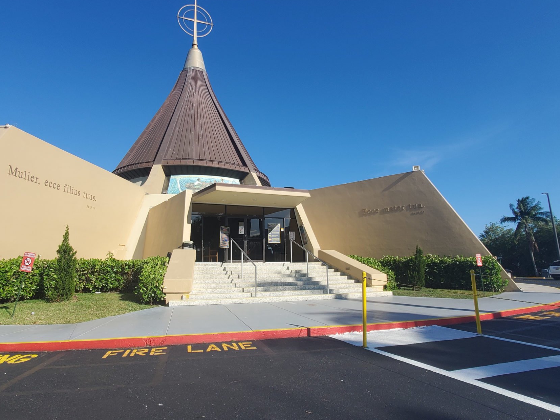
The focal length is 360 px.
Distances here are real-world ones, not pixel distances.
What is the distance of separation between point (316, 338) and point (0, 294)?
9.24 metres

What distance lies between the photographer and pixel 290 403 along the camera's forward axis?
12.2 ft

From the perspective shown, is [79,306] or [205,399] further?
[79,306]

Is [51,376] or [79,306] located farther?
[79,306]

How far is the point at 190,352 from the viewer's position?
221 inches

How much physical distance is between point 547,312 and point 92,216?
627 inches

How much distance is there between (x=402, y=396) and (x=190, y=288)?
7896 millimetres

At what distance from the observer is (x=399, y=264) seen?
1648 cm

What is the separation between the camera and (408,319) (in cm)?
853

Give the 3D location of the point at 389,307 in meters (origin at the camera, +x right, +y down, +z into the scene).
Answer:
(3.03, 2.74, 10.34)

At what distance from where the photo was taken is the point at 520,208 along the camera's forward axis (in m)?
43.5

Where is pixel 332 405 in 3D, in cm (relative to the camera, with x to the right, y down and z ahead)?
(52, 199, 369)

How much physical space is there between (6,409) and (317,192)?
17.6 m

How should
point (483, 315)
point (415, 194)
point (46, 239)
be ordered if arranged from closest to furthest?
1. point (483, 315)
2. point (46, 239)
3. point (415, 194)

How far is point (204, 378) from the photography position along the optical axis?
4.41 metres

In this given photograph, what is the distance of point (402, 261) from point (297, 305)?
783 cm

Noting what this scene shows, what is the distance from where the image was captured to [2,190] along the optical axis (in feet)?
34.0

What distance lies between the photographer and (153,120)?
90.4ft

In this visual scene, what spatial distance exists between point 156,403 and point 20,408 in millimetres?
1376

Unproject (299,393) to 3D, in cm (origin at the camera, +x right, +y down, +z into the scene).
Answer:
(19, 204, 399)

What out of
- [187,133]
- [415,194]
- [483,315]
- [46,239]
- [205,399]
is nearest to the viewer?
[205,399]

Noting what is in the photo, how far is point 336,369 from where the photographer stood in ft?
16.1
